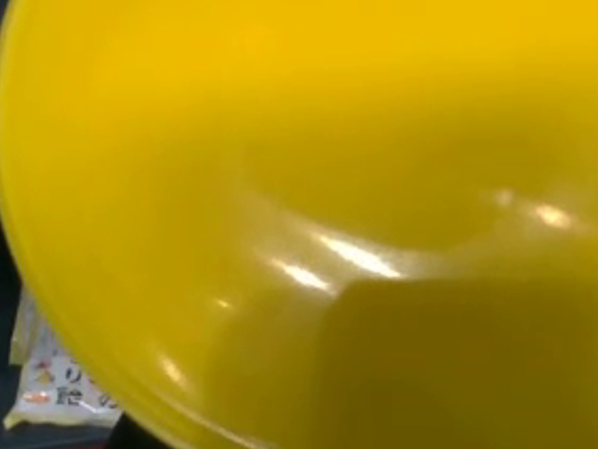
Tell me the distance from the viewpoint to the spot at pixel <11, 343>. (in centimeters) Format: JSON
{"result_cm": 69.6}
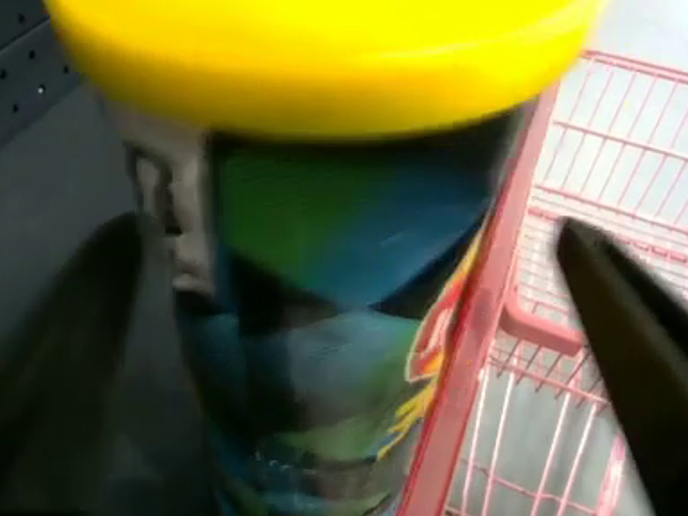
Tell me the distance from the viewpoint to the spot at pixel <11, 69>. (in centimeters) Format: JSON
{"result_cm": 34.0}
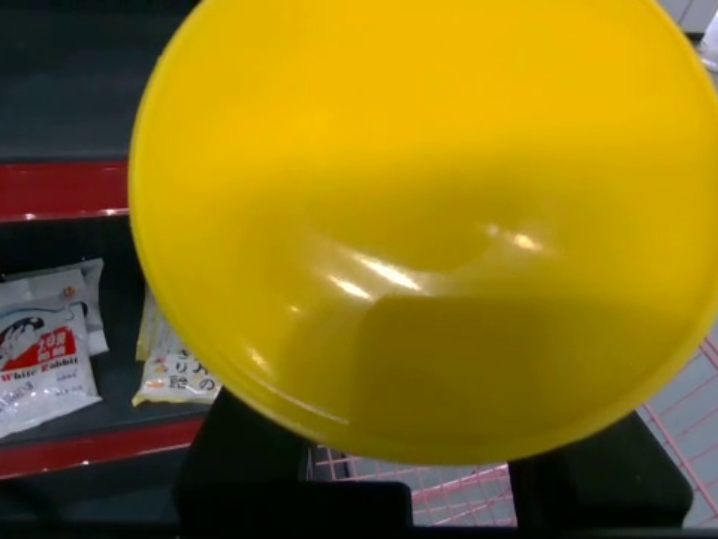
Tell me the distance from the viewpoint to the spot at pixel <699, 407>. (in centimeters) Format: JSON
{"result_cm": 129.5}
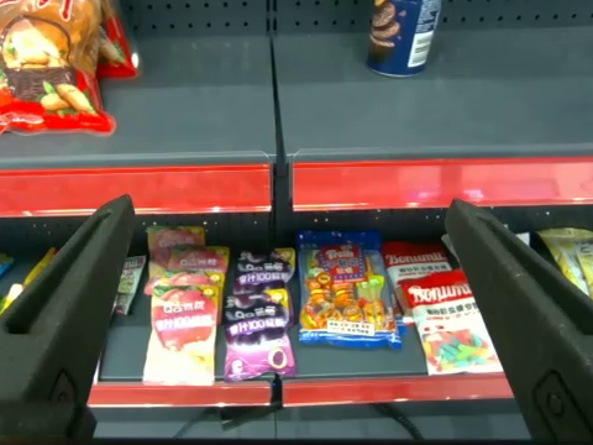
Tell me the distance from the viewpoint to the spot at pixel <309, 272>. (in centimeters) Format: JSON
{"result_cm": 69.6}
